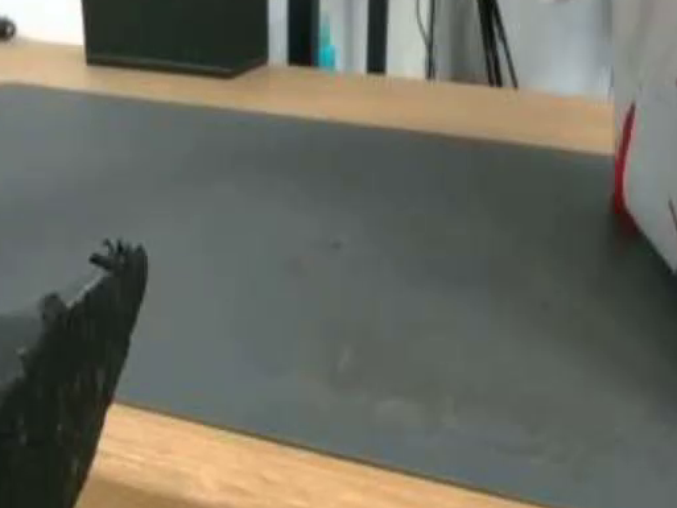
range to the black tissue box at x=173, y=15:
785 mm
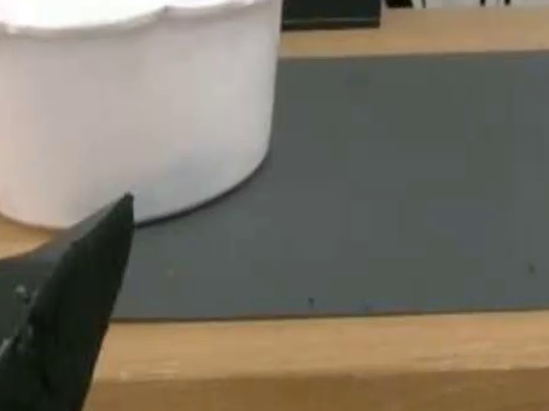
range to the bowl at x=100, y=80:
306 mm
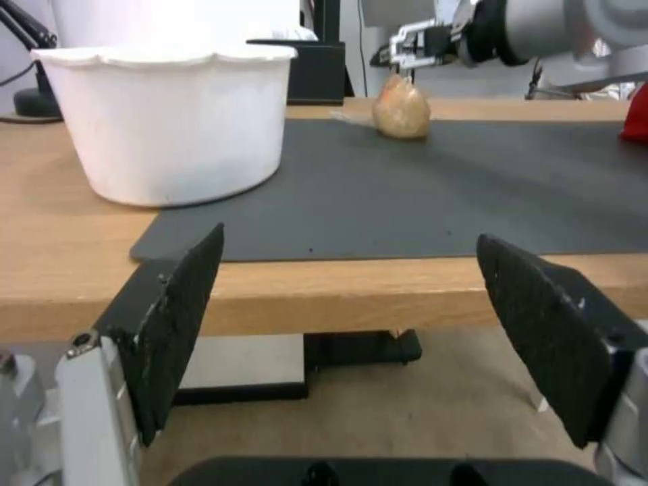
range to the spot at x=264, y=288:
219 mm
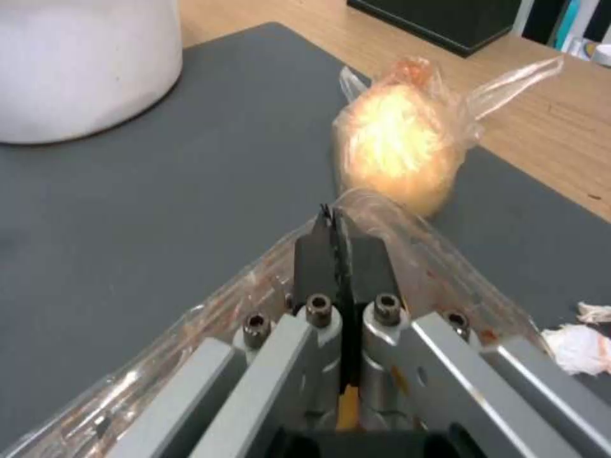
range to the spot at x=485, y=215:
212 mm
